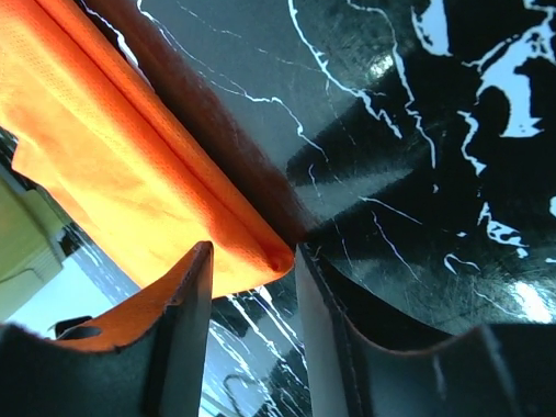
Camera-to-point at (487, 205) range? 3.5 inches
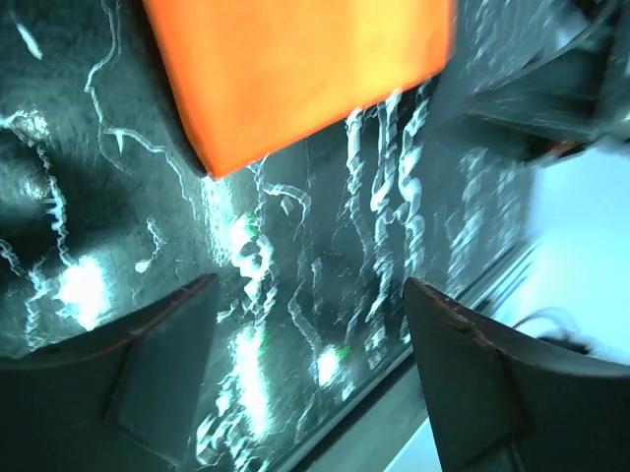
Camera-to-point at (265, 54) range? 6.9 inches
